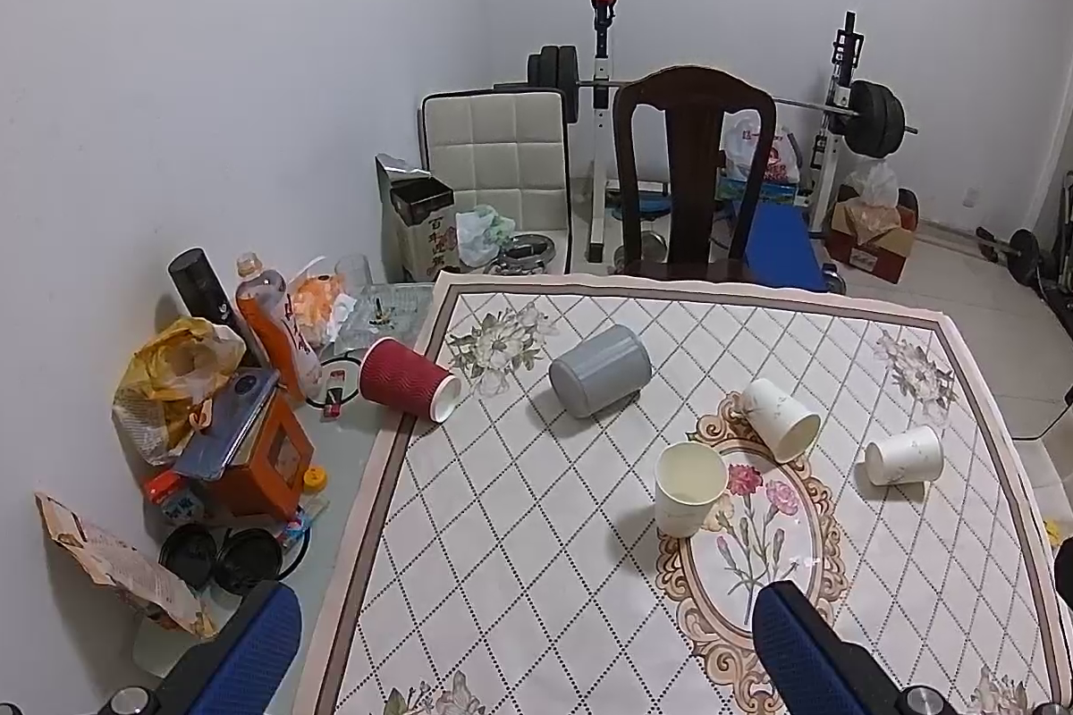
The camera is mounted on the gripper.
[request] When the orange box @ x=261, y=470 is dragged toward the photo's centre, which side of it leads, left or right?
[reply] right
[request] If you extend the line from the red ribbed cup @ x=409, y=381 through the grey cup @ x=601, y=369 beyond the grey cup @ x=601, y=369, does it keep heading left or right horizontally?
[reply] right
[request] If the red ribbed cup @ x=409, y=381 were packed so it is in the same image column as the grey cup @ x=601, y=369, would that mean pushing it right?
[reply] yes
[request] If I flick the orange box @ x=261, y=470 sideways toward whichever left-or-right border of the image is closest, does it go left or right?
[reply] left
